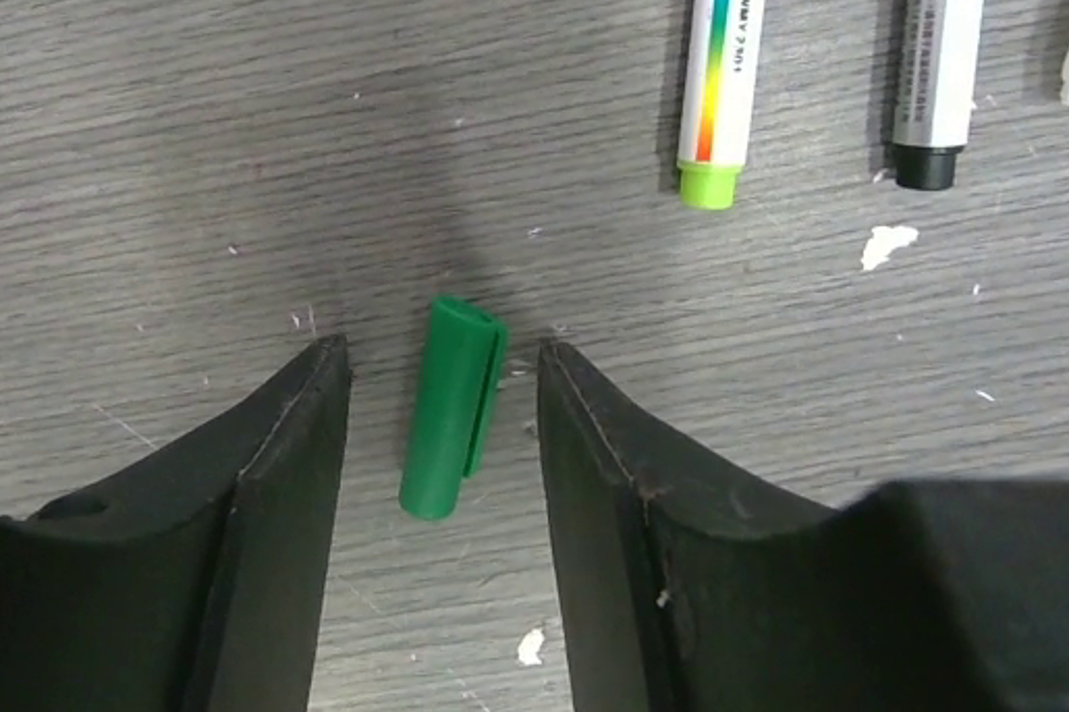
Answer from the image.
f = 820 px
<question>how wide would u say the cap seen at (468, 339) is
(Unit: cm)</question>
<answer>1.4cm.</answer>
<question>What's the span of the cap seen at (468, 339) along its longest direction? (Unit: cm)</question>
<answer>4.1cm.</answer>
